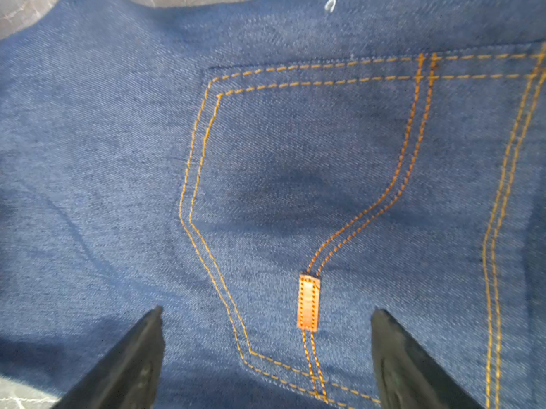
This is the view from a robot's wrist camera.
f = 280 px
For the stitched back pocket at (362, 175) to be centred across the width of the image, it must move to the left.
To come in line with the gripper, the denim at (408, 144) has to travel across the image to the left.
